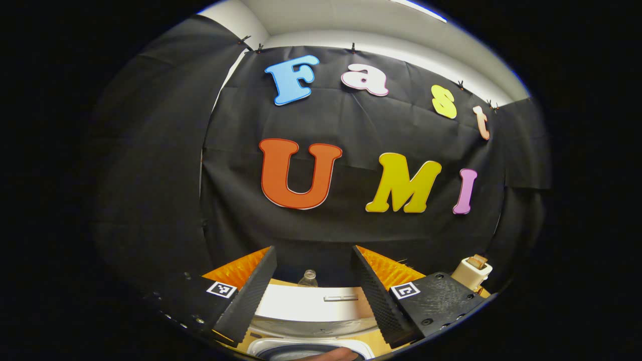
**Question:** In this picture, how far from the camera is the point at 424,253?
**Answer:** ~62.9cm.

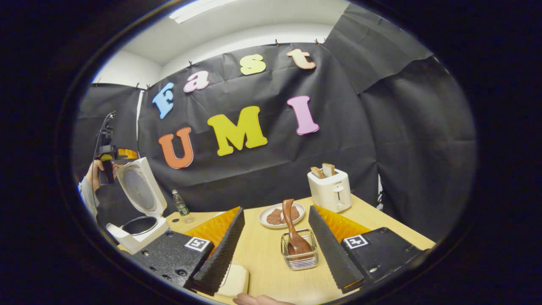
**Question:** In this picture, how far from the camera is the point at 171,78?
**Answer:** ~76.5cm.

